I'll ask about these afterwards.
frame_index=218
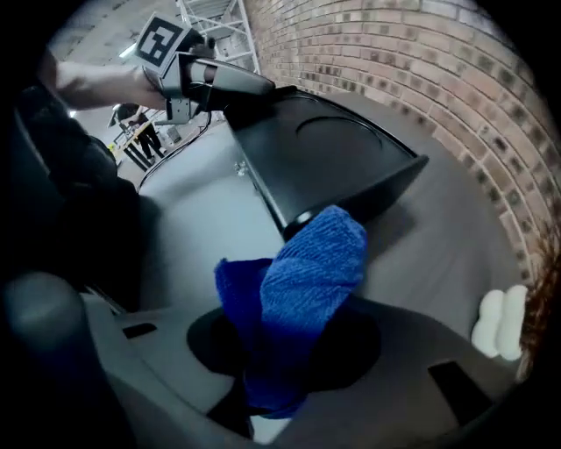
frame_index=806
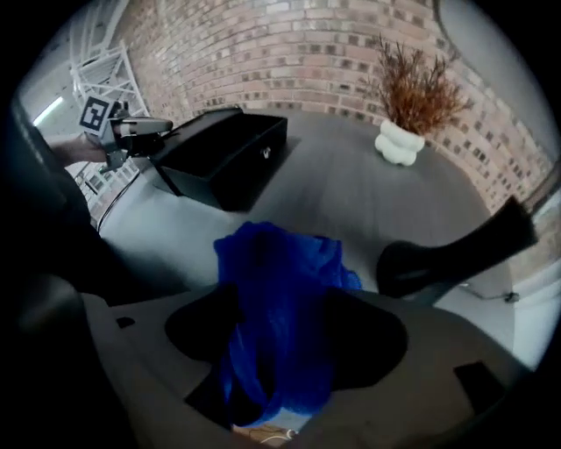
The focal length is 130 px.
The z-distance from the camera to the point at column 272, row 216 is 17.2 centimetres.
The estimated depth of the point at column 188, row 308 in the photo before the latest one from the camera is 12.5 centimetres.
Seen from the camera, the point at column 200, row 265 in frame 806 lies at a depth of 13.7 centimetres.
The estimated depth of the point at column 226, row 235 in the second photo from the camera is 15.8 centimetres.
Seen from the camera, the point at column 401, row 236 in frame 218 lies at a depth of 13.9 centimetres.
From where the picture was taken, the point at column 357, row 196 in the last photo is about 18.5 centimetres away.
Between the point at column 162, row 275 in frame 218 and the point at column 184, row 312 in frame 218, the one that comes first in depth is the point at column 184, row 312 in frame 218.
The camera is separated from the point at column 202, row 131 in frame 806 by 20.0 centimetres.
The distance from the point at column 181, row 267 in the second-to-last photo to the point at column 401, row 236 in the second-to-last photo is 29.9 centimetres.
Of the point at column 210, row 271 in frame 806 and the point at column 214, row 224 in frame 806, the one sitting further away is the point at column 214, row 224 in frame 806.
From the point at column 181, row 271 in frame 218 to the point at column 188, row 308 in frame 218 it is 5.0 centimetres.
